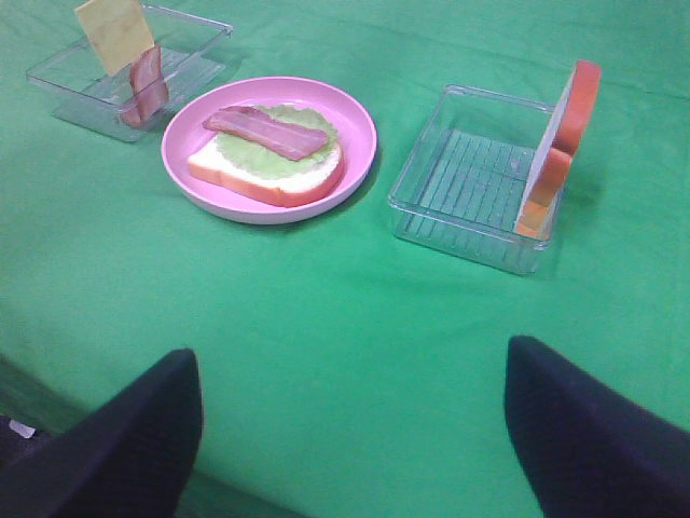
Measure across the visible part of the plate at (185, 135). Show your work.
Physical span ~ 20.1 cm
Opposite edges: (162, 150), (374, 150)
Span in pixels = 374 - 162 = 212 px
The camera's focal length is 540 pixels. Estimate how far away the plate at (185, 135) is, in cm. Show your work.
Depth = focal length * physical span / span in pixels = 540 * 20.1 / 212 = 51.2 cm
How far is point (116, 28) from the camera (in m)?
0.56
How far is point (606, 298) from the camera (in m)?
0.43
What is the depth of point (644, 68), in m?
0.66
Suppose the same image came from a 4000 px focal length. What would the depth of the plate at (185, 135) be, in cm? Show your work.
Depth = focal length * physical span / span in pixels = 4000 * 20.1 / 212 = 379.2 cm
